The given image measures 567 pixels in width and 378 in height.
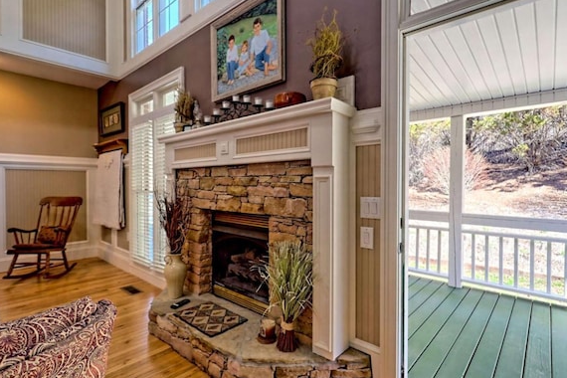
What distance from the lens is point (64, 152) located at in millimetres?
4826

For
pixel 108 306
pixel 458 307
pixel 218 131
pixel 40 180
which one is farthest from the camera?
pixel 40 180

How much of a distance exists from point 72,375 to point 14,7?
16.2 feet

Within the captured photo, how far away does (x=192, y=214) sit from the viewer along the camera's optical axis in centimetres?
293

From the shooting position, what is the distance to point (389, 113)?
1755mm

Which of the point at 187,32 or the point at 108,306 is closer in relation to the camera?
the point at 108,306

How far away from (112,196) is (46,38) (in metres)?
2.31

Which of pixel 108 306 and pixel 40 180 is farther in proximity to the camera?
pixel 40 180

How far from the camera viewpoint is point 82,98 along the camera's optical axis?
501 centimetres

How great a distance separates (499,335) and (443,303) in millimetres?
679

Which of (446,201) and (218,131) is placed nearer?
(218,131)

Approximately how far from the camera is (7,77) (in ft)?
14.1

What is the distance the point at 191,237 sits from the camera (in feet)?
9.57

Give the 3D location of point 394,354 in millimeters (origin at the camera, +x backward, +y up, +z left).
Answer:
(-1713, -969, -648)

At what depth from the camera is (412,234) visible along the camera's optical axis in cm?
424

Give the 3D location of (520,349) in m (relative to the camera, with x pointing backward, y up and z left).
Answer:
(-2.22, -1.21, -1.79)

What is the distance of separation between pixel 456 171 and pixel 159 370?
3707mm

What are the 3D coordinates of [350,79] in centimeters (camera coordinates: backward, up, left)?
(-194, 71, -44)

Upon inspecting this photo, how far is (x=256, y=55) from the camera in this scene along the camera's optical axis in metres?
2.53

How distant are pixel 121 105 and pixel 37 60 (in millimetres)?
1097

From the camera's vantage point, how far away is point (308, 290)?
1.94 metres

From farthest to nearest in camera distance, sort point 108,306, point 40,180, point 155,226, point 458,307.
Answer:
point 40,180 > point 155,226 > point 458,307 > point 108,306

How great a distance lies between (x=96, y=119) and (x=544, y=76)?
620cm
